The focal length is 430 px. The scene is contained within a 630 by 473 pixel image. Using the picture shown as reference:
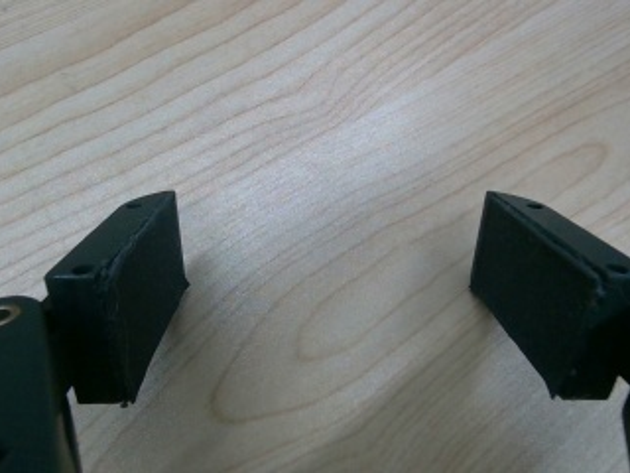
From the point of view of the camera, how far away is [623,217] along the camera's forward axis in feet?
0.39

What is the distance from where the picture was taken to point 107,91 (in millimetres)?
128

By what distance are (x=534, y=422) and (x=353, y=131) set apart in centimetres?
8.7

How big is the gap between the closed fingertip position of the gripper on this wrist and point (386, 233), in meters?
0.02

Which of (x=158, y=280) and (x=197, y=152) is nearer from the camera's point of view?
(x=158, y=280)

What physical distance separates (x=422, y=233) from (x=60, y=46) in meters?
0.13

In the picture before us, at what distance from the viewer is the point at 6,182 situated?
113 millimetres

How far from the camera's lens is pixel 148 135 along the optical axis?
122mm

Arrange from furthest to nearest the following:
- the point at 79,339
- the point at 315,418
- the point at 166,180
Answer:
the point at 166,180
the point at 315,418
the point at 79,339

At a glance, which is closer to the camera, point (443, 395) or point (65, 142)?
point (443, 395)

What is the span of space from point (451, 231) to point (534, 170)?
0.03m

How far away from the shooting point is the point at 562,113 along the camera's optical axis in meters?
0.13

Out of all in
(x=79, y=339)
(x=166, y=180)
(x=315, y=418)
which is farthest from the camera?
(x=166, y=180)

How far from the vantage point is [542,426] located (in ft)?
0.31

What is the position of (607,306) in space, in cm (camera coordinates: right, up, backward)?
(4.2, -1.0, -6.2)

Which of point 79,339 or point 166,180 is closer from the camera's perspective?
point 79,339

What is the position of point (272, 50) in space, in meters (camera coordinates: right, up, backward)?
(-0.014, 0.060, -0.138)

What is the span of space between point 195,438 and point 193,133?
81 mm

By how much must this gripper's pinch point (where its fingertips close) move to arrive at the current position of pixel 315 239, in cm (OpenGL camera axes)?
(-0.2, -0.5, -0.4)

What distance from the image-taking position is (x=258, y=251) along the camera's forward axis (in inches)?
4.30

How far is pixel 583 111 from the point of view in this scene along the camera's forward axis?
5.26 inches

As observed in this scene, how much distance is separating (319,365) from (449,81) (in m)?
0.10

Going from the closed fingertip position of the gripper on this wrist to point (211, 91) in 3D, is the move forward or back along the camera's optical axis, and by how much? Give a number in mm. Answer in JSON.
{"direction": "forward", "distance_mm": 22}

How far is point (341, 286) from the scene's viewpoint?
0.349 feet

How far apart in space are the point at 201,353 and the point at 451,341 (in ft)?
0.19

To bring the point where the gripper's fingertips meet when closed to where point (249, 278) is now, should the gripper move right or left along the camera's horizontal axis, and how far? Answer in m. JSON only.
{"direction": "left", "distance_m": 0.019}

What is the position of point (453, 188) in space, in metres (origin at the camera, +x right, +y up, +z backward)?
(0.039, 0.013, -0.120)
